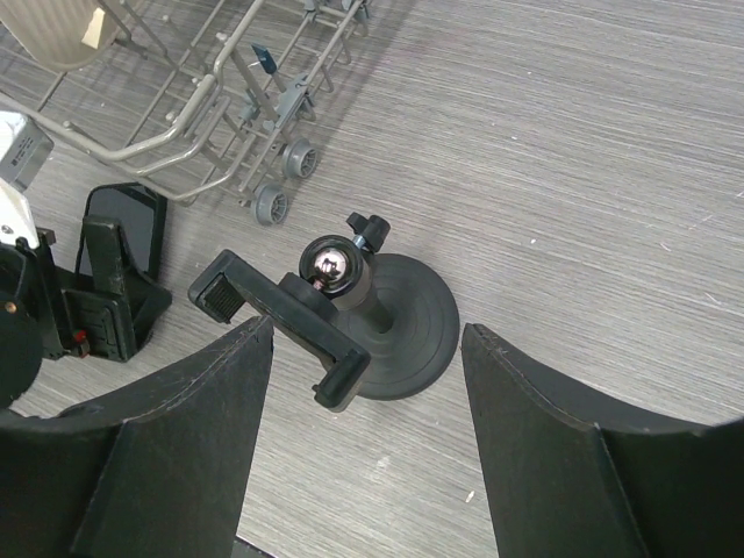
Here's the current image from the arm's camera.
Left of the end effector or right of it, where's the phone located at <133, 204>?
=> left
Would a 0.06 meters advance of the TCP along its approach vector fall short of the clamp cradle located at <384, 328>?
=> yep
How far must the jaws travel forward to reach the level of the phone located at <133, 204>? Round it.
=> 23 centimeters
